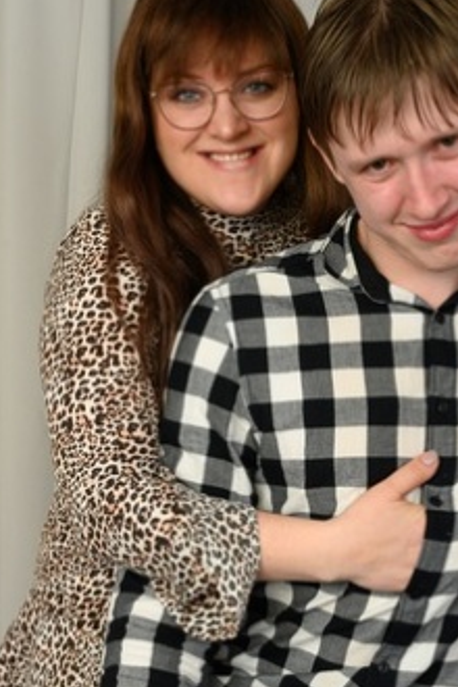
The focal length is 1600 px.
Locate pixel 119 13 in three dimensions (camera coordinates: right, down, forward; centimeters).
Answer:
(-17, -51, 254)

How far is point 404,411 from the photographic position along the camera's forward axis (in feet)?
5.60

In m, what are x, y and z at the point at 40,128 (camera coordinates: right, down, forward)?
(-0.29, -0.33, 2.54)

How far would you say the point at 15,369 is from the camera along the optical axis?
8.34 ft

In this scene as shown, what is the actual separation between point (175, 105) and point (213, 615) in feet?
2.01

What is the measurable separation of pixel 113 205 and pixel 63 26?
2.33 ft

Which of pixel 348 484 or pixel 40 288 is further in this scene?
pixel 40 288

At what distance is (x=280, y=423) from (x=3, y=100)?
1024mm

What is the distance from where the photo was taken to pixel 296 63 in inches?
74.9

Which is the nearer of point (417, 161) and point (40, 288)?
point (417, 161)

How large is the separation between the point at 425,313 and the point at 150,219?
358mm

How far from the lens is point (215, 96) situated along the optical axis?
1.86 m

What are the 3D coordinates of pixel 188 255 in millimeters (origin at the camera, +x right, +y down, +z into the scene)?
(-48, -105, 1921)

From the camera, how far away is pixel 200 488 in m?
1.71

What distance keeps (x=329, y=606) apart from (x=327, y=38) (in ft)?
1.96

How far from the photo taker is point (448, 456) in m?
1.70

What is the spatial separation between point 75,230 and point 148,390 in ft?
0.81

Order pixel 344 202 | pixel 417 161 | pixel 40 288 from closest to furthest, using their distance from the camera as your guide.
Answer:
pixel 417 161 < pixel 344 202 < pixel 40 288

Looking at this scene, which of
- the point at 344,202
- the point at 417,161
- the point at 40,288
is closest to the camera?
the point at 417,161

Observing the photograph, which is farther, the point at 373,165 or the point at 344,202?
the point at 344,202

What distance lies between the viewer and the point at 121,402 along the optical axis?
1.76m

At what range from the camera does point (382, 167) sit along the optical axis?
5.38ft

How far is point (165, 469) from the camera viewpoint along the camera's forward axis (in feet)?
5.61
